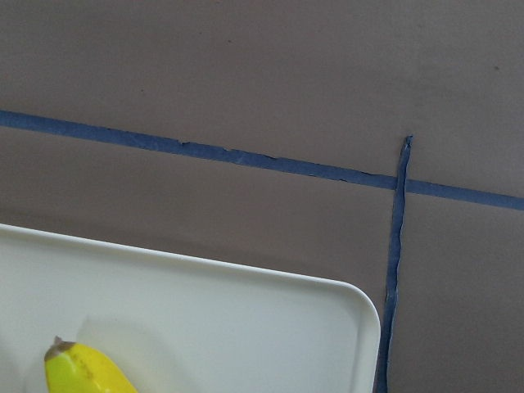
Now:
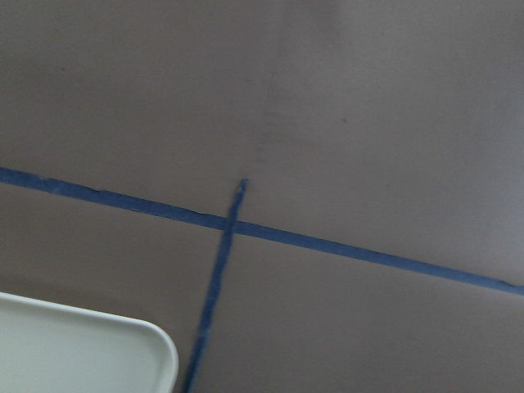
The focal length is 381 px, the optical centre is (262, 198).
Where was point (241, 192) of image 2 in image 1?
[407, 150]
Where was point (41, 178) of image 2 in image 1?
[225, 151]
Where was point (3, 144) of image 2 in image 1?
[188, 121]
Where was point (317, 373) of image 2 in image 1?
[504, 331]
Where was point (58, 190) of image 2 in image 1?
[241, 161]
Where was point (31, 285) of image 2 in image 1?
[230, 255]
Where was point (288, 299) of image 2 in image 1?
[467, 255]
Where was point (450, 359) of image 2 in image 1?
out of view
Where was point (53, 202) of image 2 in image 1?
[239, 173]
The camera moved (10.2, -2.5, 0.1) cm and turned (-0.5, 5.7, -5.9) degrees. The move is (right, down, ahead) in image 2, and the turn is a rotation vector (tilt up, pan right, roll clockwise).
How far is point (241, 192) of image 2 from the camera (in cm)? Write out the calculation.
Match in image 1: (407, 150)
Lens distortion: small
With the camera's turn undone = (407, 150) rotated by (0.5, -5.7, 5.9) degrees = (369, 161)
Disparity in x = 369 − 241 = 128 px
Pixels from centre = 369 − 262 = 107 px
Depth = (focal length × move right − pixels from centre × move ahead) ÷ disparity = (381 × 10.2 − 107 × 0.1) ÷ 128 = (3886.2 − 10.7) ÷ 128 = 3875.5 ÷ 128 = 30.3 cm
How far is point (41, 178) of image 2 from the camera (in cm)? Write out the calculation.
Match in image 1: (225, 151)
Lens distortion: small
With the camera's turn undone = (225, 151) rotated by (0.5, -5.7, 5.9) degrees = (192, 141)
Disparity in x = 192 − 41 = 151 px
Pixels from centre = 192 − 262 = -70 px
Depth = (focal length × move right − pixels from centre × move ahead) ÷ disparity = (381 × 10.2 − (-70) × 0.1) ÷ 151 = (3886.2 − (-7)) ÷ 151 = 3893.2 ÷ 151 = 25.8 cm
